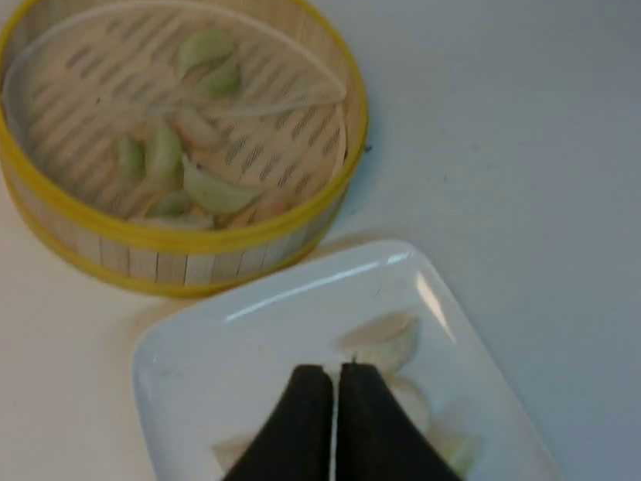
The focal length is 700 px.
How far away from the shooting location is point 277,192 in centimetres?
49.4

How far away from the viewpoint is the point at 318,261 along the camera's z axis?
1.620 ft

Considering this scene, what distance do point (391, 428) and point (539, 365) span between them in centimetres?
45.6

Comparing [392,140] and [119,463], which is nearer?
[119,463]

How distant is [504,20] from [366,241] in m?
0.329

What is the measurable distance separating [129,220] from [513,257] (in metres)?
0.301

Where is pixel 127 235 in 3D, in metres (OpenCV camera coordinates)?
(-0.116, -0.003, 0.420)

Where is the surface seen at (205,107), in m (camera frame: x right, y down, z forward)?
(-0.085, -0.098, 0.519)

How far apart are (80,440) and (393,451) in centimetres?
37.3

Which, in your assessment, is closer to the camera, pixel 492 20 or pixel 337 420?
pixel 337 420

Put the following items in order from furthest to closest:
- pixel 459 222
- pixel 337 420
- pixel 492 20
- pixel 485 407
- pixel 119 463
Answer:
1. pixel 492 20
2. pixel 459 222
3. pixel 485 407
4. pixel 119 463
5. pixel 337 420

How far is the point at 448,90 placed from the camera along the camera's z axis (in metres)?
0.647

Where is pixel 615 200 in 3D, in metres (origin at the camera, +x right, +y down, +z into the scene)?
(0.262, -0.036, 0.623)

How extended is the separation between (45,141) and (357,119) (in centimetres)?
21.9

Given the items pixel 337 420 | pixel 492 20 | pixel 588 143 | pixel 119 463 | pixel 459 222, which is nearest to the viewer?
pixel 337 420

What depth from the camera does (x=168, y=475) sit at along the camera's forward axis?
1.350 feet

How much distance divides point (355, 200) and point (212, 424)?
0.698 feet

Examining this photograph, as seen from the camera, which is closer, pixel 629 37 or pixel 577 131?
pixel 577 131

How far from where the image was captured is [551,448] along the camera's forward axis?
1.582 feet

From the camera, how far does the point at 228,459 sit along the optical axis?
16.70 inches

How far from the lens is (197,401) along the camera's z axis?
1.439 ft

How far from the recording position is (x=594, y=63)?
2.357ft

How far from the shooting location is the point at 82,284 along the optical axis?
466 millimetres
